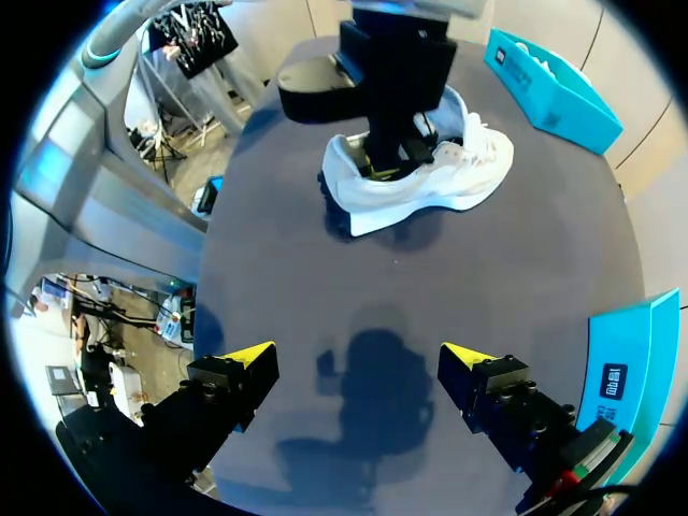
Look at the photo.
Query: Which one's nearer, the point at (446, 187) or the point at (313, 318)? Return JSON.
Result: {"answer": "point at (446, 187)"}
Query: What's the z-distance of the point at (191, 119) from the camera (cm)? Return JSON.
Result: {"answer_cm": 142.7}
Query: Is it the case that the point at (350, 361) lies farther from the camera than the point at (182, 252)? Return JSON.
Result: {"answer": false}
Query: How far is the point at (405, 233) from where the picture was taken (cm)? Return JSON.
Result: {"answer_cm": 28.6}
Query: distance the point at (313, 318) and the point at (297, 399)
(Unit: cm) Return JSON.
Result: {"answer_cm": 11.1}
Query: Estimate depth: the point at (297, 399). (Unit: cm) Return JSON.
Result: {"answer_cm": 24.5}
